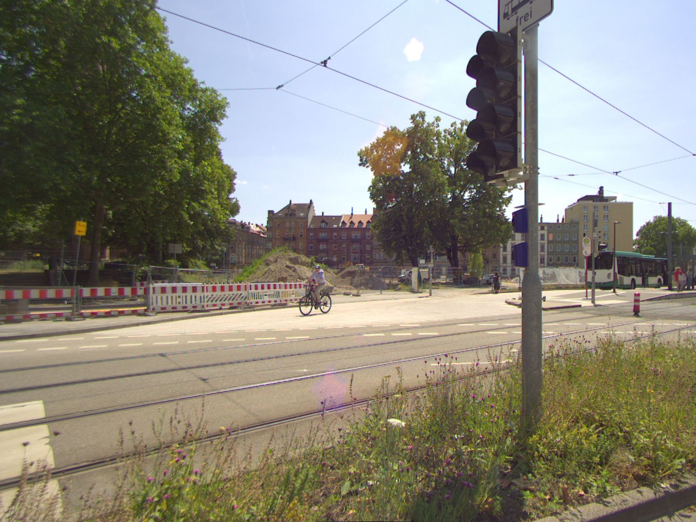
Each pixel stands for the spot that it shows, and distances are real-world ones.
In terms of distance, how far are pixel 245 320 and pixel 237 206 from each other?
3431 cm

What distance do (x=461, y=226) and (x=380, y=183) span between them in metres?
13.0

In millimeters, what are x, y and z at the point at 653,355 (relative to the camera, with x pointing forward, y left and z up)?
(6300, -4696, -1399)

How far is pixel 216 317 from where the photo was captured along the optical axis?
14733 mm

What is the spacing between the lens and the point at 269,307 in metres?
19.3

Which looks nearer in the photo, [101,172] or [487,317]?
[487,317]

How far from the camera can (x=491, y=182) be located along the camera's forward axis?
3717 millimetres

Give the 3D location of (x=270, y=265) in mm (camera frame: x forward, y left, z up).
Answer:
(39638, 7030, -356)

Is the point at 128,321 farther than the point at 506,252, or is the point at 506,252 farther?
the point at 128,321

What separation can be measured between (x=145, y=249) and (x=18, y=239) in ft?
123

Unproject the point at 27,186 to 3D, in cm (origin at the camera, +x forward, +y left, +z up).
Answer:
(2607, 1851, 414)

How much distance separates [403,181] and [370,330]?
1727 inches

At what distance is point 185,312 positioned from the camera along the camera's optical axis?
51.8ft

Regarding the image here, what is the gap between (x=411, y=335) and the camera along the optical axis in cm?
1002

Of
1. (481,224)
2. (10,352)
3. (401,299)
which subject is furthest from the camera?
(481,224)

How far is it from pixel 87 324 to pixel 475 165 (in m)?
12.0

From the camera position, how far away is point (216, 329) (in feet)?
37.2

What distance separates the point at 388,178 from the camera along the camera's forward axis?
51.6 m

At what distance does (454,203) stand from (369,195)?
12949 millimetres

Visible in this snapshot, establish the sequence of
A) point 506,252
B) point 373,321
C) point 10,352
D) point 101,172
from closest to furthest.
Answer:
1. point 506,252
2. point 10,352
3. point 373,321
4. point 101,172

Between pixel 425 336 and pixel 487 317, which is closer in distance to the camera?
pixel 425 336

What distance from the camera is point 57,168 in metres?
23.9

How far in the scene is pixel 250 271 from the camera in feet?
146
